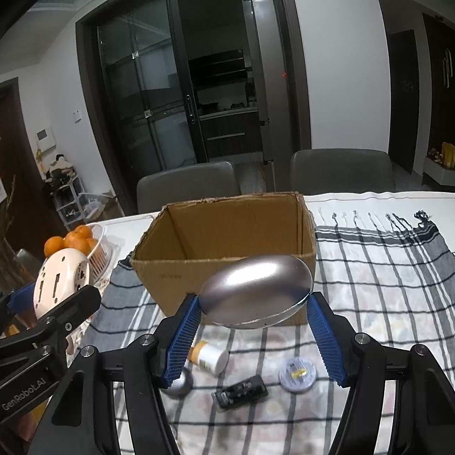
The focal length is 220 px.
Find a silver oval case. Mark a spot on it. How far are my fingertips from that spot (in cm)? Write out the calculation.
Where the fingertips would meet: pixel (254, 300), depth ≈ 12.9 cm
Silver oval case: pixel (255, 291), depth ≈ 9.8 cm
Ahead = object depth − fingertip depth = 9.8 − 12.9 = -3.1 cm
Right of the fingertips ≈ 0.0 cm
Down from the fingertips ≈ -1.3 cm
Distance = √(ahead² + right² + down²) = √((-3.1)² + 0.0² + (-1.3)²) = 3.4 cm
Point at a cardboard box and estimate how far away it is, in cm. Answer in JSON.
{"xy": [229, 244], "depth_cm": 39.8}
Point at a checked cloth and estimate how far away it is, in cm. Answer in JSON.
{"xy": [407, 287], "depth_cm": 31.9}
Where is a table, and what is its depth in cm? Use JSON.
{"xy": [372, 201], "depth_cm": 55.3}
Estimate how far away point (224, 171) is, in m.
0.622
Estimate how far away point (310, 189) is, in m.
0.636
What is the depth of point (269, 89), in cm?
124.1
